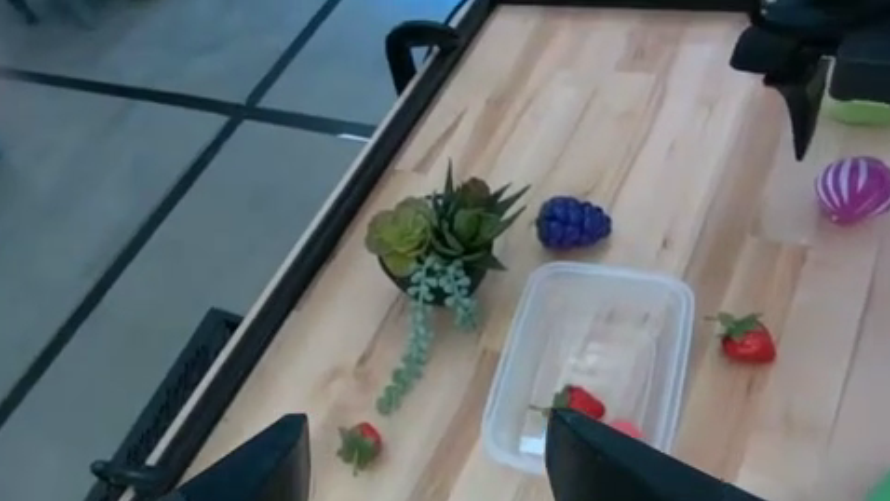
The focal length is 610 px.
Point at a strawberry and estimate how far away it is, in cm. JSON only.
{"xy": [360, 449], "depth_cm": 47.8}
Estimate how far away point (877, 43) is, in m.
0.347
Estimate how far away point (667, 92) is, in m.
0.615
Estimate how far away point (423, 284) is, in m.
0.501
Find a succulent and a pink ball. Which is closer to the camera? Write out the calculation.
Succulent: at (403, 224), depth ≈ 51.3 cm
Pink ball: at (857, 185), depth ≈ 45.4 cm
Depths: 45.4 < 51.3
Closer: pink ball
